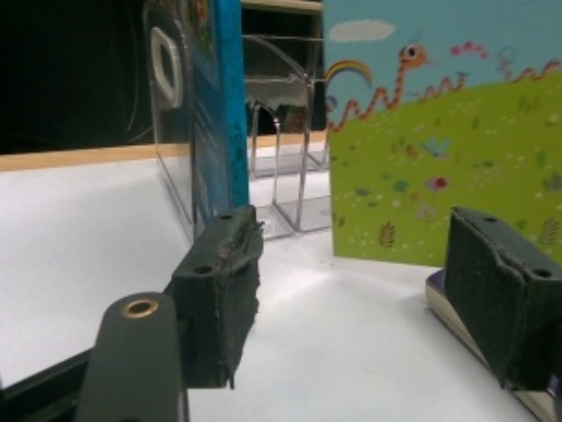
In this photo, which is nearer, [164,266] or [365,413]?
[365,413]

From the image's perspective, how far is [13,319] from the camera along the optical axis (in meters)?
0.228

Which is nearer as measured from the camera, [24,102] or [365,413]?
[365,413]

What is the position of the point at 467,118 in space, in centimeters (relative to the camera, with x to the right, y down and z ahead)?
(10.0, -5.0, 20.8)

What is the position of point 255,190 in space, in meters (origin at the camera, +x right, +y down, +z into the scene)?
(-0.023, -0.019, 0.372)

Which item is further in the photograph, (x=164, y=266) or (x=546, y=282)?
(x=164, y=266)

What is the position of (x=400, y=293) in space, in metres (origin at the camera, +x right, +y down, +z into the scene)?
(0.082, 0.057, 0.267)

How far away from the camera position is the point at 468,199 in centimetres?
22.3

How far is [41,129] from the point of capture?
1.716 metres

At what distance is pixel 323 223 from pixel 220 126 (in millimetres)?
175

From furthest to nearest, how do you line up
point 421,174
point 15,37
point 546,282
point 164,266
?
point 15,37 → point 164,266 → point 421,174 → point 546,282

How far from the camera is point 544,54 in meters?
0.185

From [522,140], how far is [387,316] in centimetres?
12.9

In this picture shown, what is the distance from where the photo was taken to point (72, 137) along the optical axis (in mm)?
1693

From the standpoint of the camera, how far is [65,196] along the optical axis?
0.345 m

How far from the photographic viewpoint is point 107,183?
0.369 meters

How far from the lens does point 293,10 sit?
147.8 cm

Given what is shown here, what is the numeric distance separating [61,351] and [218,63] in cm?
16.6

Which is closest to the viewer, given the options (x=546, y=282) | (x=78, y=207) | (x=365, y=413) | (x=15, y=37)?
(x=546, y=282)

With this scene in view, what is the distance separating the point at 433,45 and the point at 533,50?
0.156 ft

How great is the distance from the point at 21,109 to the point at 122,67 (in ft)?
1.678

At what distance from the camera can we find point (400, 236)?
0.245m
